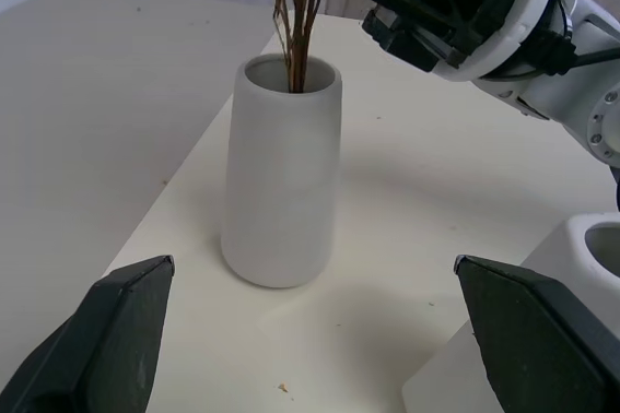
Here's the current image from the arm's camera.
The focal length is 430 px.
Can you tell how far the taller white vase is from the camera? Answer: 9 inches from the camera.
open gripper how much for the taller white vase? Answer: My estimate is 3 inches.
